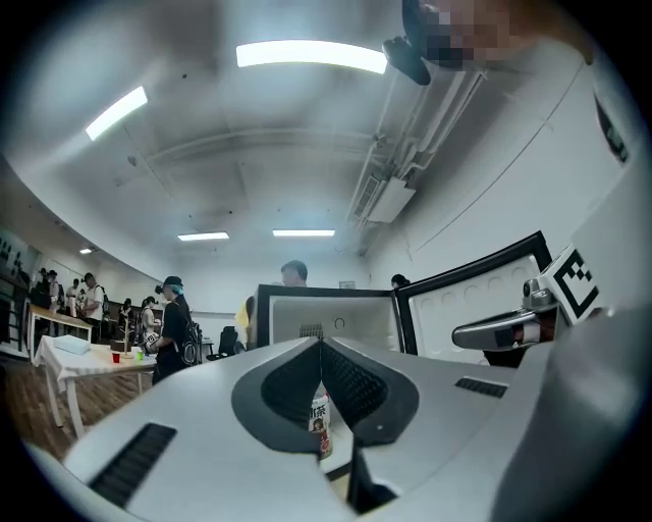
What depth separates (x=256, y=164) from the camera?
7.156 ft

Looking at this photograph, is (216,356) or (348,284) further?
(348,284)

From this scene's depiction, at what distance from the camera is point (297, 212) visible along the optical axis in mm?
3349

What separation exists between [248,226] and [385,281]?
3.67 m

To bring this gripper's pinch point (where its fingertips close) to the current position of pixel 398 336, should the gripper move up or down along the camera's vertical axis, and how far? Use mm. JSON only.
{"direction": "down", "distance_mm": 179}

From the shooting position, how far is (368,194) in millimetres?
2328

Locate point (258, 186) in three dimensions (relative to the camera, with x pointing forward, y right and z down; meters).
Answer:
(2.577, -1.262, -1.399)

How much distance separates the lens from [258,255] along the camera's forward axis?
410.7 centimetres

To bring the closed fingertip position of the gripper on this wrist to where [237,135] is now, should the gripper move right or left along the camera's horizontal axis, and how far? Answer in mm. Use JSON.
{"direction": "left", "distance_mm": 1216}

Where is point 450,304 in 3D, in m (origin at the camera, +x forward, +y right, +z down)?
(0.314, 0.313, 0.110)

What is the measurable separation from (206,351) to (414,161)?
18.383ft

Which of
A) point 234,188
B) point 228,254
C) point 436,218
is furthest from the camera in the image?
point 228,254

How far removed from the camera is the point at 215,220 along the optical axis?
314.6cm

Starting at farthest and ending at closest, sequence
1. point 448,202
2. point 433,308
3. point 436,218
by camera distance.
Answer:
point 436,218 → point 448,202 → point 433,308

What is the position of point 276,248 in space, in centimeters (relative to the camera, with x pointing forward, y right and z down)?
(428.0, -140.9, -35.6)

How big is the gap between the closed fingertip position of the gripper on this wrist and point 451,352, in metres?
0.39

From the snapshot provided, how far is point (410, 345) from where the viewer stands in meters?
0.37

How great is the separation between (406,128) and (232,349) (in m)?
5.25

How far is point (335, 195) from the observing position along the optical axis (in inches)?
117.89

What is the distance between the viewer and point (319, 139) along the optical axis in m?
1.94

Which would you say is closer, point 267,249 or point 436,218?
point 436,218

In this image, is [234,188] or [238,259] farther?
[238,259]

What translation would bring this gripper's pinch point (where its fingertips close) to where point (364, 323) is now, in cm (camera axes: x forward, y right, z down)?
(42.5, 13.4, 18.0)

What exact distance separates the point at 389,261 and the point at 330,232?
1.54 meters

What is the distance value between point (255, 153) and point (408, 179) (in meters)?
2.34

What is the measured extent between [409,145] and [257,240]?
3.99 meters

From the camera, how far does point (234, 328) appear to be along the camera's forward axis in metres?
3.30
